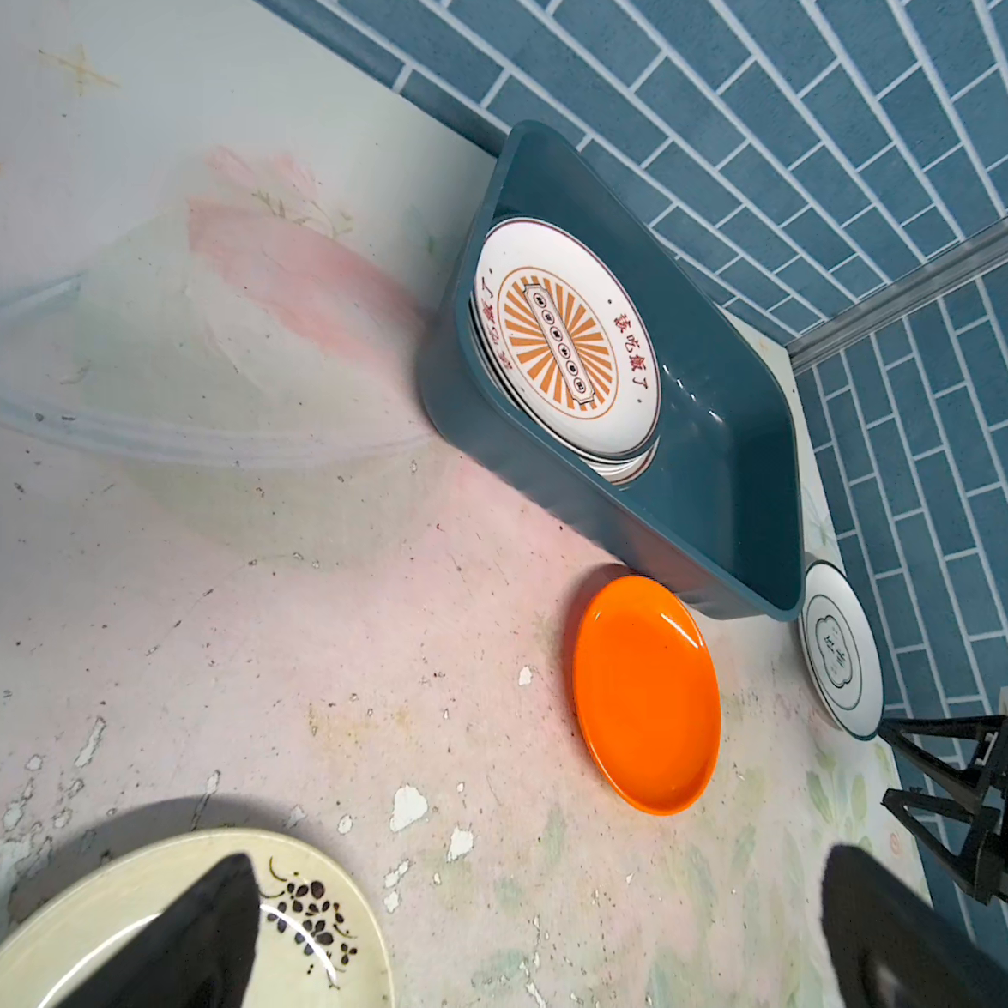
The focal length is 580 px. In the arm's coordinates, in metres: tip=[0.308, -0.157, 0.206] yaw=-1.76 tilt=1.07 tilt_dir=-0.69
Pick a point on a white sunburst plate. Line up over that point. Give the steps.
White sunburst plate: pixel (563, 330)
Spot straight below the gripper: (219, 846)
Gap right in the image: about 0.158 m
Gap up in the image: about 0.303 m
Image right, in the arm's axes = (cos(yaw), sin(yaw)) = (cos(-1.76), sin(-1.76)) = (-0.188, -0.982)
Image up, in the arm's axes = (-sin(yaw), cos(yaw)) = (0.982, -0.188)
Move = gap right * image right + gap up * image up = 0.158 * (-0.188, -0.982) + 0.303 * (0.982, -0.188) = (0.268, -0.212) m
Target = tip + move = (0.308, -0.157) + (0.268, -0.212) = (0.576, -0.369) m
Distance to move = sqrt(0.268^2 + (-0.212)^2) = 0.342 m
Already lined up (within 0.02 m)? 0.342 >= 0.02, so no
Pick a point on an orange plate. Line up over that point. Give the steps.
Orange plate: pixel (642, 670)
Spot straight below the gripper: (219, 846)
Gap right in the image: about 0.264 m
Gap up in the image: about 0.096 m
Image right, in the arm's axes = (cos(yaw), sin(yaw)) = (cos(-1.76), sin(-1.76)) = (-0.188, -0.982)
Image up, in the arm's axes = (-sin(yaw), cos(yaw)) = (0.982, -0.188)
Move = gap right * image right + gap up * image up = 0.264 * (-0.188, -0.982) + 0.096 * (0.982, -0.188) = (0.045, -0.277) m
Target = tip + move = (0.308, -0.157) + (0.045, -0.277) = (0.353, -0.434) m
Distance to move = sqrt(0.045^2 + (-0.277)^2) = 0.281 m
Already lined up (within 0.02 m)? 0.281 >= 0.02, so no
